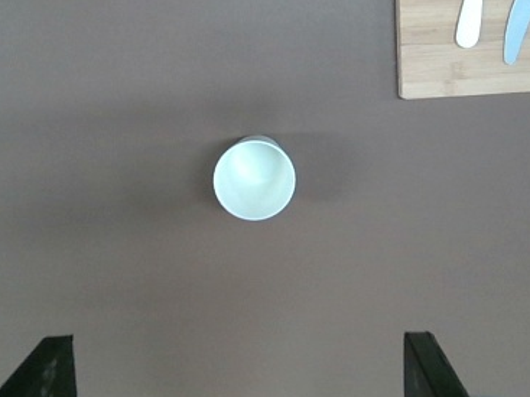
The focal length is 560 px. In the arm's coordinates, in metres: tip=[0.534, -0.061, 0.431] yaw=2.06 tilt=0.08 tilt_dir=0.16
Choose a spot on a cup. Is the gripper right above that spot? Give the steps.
Cup: at (254, 173)
Where the gripper would land: (271, 118)
Error right in the picture ≈ -0.018 m
Error up in the picture ≈ -0.058 m
Picture right, in the arm's axes = (cos(yaw), sin(yaw)) = (cos(2.06), sin(2.06)) = (-0.470, 0.883)
Picture up, in the arm's axes = (-sin(yaw), cos(yaw)) = (-0.883, -0.470)
Move = error right × picture right + error up × picture up = -0.018 × (-0.470, 0.883) + (-0.058) × (-0.883, -0.470) = (0.060, 0.011) m
New position = tip + move = (0.534, -0.061) + (0.060, 0.011) = (0.594, -0.050) m
Distance to move = √(0.060² + 0.011²) = 0.061 m
Lined up (within 0.02 m)? 0.061 ≥ 0.02, so no
